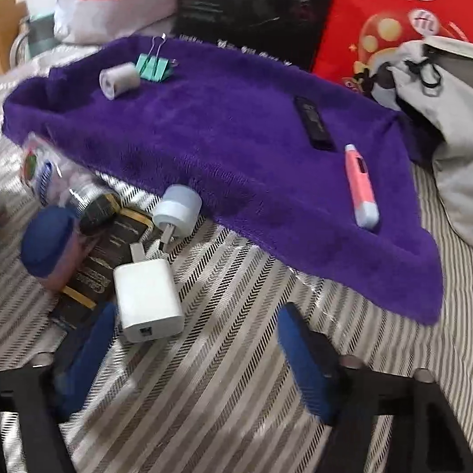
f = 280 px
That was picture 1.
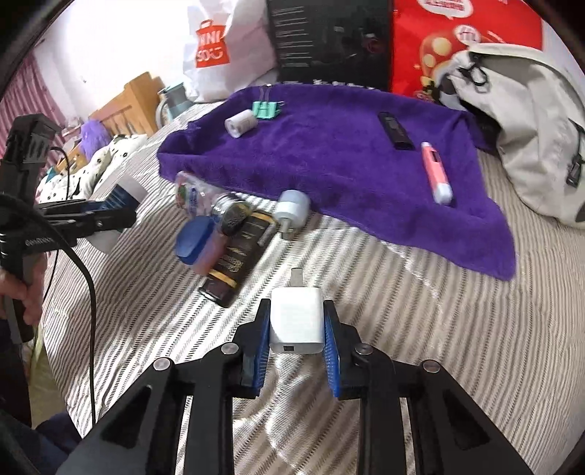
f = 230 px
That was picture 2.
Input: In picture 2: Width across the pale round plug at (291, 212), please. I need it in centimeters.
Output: 2.4 cm
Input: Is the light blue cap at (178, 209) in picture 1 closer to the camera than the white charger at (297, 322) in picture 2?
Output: No
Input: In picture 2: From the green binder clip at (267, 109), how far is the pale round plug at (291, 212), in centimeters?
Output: 20.9 cm
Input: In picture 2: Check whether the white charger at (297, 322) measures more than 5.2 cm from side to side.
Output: No
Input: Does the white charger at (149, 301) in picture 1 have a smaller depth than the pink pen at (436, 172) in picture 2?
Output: Yes
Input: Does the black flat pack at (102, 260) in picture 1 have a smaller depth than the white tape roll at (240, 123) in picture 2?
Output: Yes
